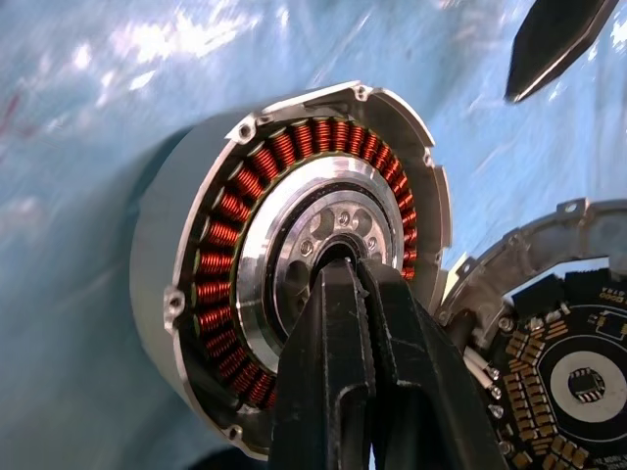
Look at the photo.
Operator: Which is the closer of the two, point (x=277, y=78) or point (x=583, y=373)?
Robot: point (x=583, y=373)
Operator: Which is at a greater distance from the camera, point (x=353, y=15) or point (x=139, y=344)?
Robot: point (x=353, y=15)
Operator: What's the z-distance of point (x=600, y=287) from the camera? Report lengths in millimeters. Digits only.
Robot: 99
